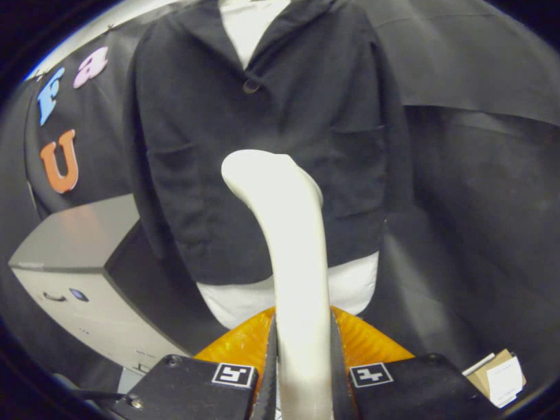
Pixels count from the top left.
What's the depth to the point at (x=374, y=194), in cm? ~30.8 cm
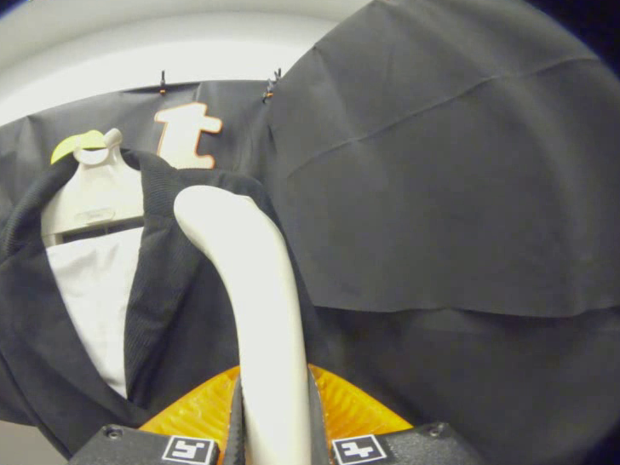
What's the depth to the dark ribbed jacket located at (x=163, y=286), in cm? ~22.2 cm
